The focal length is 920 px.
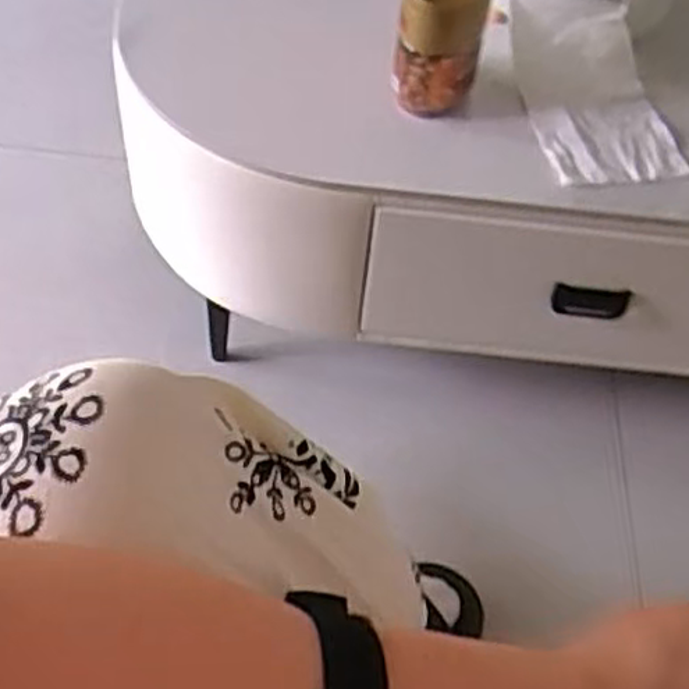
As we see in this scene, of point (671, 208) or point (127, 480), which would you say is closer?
point (127, 480)

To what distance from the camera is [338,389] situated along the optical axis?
1126 mm

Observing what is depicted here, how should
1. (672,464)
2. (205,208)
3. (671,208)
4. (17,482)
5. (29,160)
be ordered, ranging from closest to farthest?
1. (17,482)
2. (671,208)
3. (205,208)
4. (672,464)
5. (29,160)

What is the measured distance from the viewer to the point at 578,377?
1012 mm

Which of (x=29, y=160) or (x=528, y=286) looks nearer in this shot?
(x=528, y=286)

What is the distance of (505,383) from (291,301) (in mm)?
278

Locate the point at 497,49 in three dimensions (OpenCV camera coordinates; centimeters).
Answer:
(16.5, -31.8, 97.0)

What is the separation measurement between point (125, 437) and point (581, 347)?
0.70 metres

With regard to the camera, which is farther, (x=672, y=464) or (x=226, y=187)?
(x=672, y=464)

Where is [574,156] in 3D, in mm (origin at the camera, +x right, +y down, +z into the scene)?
(214, -175, 843)

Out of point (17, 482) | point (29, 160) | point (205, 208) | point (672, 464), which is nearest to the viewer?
point (17, 482)

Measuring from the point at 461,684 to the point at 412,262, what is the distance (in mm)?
619

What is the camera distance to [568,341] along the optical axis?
939mm

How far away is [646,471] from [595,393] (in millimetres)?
105

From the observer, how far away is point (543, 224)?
0.82 metres

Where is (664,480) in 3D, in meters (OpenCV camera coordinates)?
(0.357, 0.152, 1.021)

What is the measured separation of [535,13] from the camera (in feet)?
2.96

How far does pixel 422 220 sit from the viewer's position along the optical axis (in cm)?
82.9

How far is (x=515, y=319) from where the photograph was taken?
91.7 centimetres

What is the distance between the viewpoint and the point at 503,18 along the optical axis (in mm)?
946

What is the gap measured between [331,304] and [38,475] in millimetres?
645

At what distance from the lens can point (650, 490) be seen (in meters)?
1.02

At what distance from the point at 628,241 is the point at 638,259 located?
26 millimetres
